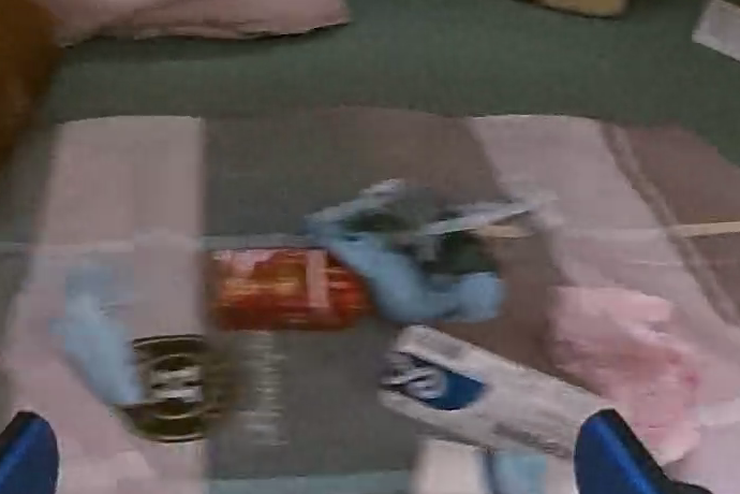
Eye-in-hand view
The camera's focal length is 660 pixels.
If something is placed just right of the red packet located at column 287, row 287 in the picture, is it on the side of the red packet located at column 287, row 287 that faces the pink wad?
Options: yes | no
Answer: yes
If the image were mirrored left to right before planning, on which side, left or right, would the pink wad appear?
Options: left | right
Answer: left
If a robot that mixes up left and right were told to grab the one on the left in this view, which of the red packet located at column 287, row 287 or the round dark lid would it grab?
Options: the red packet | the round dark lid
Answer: the red packet
